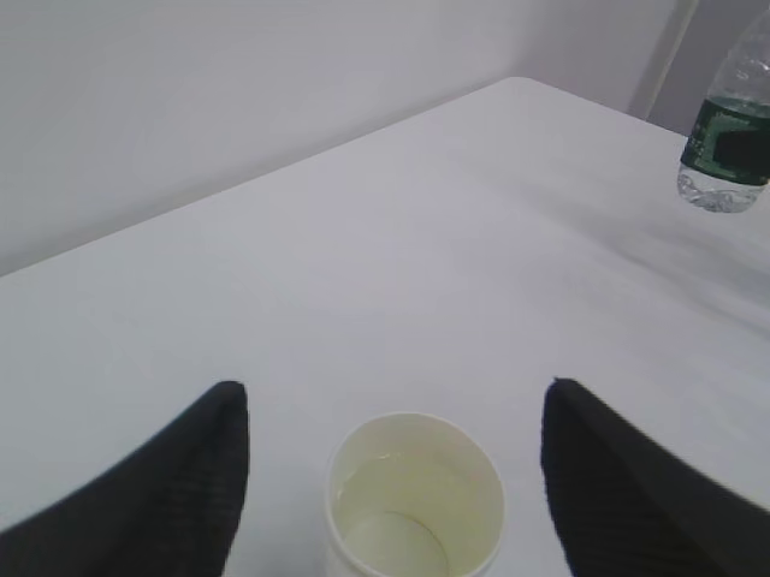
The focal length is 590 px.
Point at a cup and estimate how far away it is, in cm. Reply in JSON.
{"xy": [415, 499], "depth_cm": 28.2}
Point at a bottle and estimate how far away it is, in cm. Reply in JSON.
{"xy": [726, 159], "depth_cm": 44.3}
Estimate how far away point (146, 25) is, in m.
0.415
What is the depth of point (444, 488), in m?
0.263
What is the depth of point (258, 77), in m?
0.519
